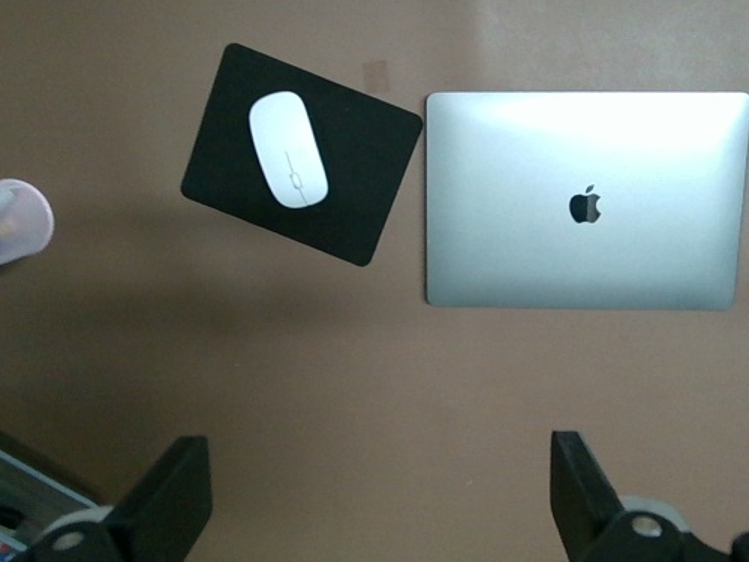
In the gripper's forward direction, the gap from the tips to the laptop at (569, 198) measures 0.402m.
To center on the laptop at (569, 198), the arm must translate right.
